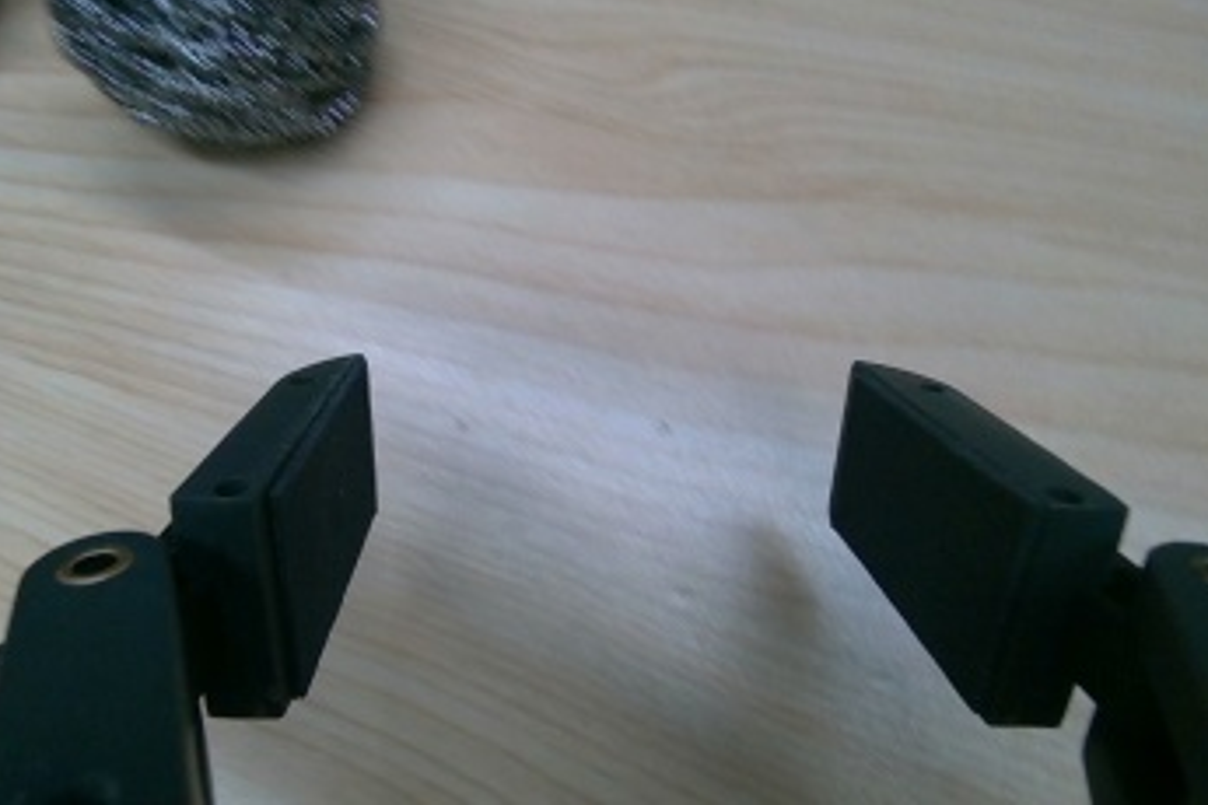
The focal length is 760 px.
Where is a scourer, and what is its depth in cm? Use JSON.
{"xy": [218, 43], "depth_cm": 12.8}
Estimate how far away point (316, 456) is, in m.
0.077
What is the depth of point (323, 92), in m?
0.145
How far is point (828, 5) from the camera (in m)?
0.177
